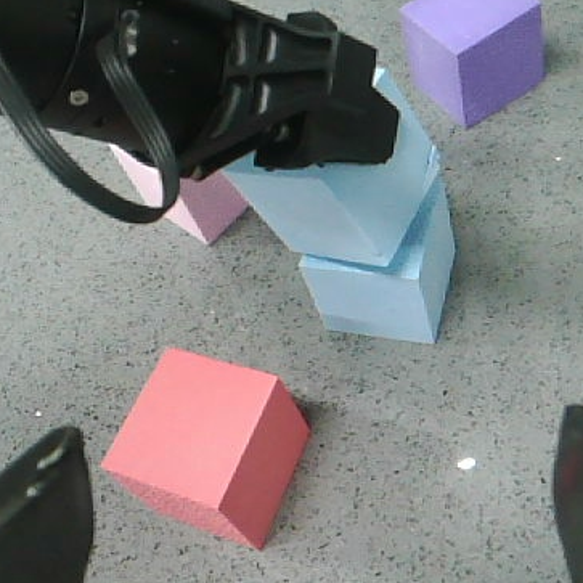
Q1. In pixel coordinates with the origin at the top-left and y increasing downward, which has the larger y value: the block near (211, 439) or the pink cube near (207, 206)?
[1] the pink cube
[2] the block
A1. 2

Q2. Treating the image as a 2D array with row 0 at the bottom, is the pink cube near (207, 206) in a higher-numbered row than the block near (211, 439)?
[1] no
[2] yes
A2. 2

